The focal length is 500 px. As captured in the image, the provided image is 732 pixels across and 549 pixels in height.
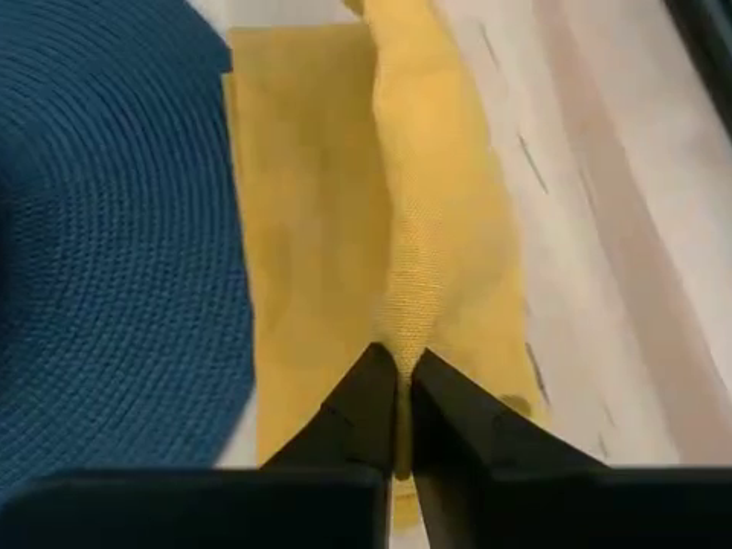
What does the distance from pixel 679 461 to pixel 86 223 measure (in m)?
0.291

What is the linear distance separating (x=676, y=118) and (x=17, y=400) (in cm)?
34.4

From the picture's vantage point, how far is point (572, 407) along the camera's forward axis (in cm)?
21.5

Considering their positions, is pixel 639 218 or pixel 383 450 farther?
pixel 639 218

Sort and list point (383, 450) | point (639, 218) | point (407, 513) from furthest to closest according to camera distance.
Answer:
point (639, 218) → point (407, 513) → point (383, 450)

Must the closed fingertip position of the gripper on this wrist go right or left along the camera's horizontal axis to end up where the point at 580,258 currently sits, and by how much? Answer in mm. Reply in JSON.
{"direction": "right", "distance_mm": 93}

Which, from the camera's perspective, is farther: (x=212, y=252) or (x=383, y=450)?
(x=212, y=252)

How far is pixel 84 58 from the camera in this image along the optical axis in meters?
0.255

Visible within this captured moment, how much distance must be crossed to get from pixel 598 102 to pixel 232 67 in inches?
7.39

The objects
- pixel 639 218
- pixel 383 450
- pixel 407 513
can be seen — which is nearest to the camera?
pixel 383 450

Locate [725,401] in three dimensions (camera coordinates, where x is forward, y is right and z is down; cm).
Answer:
(21.6, 15.5, 5.5)

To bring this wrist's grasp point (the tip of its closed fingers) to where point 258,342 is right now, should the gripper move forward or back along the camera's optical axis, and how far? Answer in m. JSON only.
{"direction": "forward", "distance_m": 0.112}

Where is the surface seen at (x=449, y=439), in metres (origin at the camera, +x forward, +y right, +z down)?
(0.069, 0.012, 0.023)

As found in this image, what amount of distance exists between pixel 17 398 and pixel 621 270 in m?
0.284

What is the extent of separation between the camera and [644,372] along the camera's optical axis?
219 mm

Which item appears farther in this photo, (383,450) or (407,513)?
(407,513)

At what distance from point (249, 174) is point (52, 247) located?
0.338 feet

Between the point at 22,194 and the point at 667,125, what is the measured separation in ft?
1.065

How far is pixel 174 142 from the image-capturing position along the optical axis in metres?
0.243

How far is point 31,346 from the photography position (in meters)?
0.222

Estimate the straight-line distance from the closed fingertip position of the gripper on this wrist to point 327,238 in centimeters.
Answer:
12.7

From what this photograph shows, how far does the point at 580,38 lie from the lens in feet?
0.855

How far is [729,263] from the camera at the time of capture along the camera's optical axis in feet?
0.757

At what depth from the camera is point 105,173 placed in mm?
241

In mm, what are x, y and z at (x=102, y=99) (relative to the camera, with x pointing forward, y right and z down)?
(249, -137, -91)

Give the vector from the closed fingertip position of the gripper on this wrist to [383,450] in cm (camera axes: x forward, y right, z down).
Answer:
(-4.8, -0.4, 0.3)

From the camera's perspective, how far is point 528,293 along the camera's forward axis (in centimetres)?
22.6
